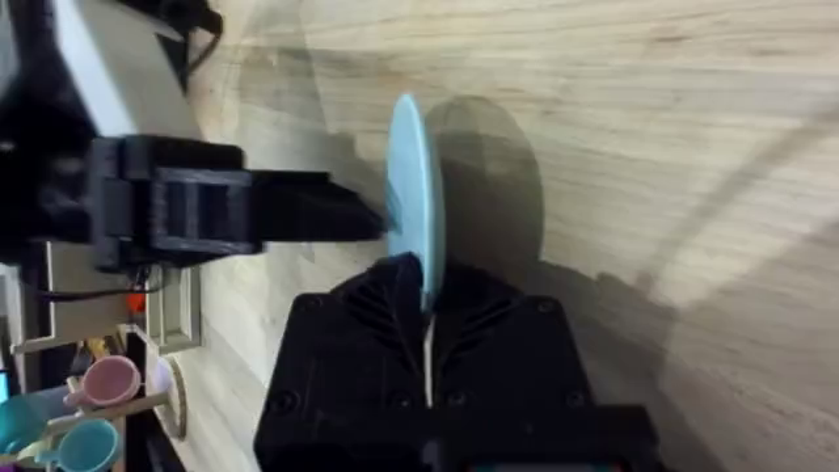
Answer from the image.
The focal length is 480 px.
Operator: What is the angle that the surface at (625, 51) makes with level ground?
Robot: 0°
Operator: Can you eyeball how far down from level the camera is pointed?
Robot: 42°
